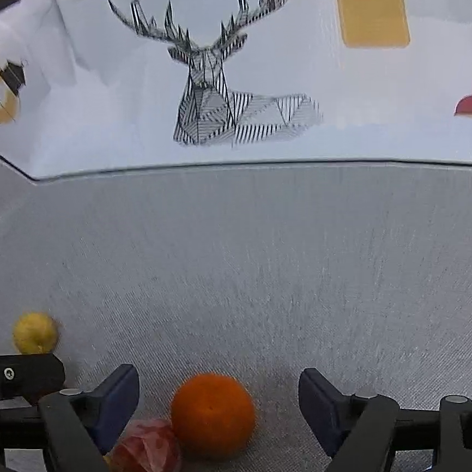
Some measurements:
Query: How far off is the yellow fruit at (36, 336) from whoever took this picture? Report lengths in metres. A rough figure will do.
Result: about 0.22 metres
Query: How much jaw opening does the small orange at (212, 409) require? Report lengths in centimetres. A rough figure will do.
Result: about 4 centimetres
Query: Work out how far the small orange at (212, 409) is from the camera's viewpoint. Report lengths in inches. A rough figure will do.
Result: about 6 inches
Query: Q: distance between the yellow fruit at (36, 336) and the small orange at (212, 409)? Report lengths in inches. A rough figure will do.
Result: about 5 inches
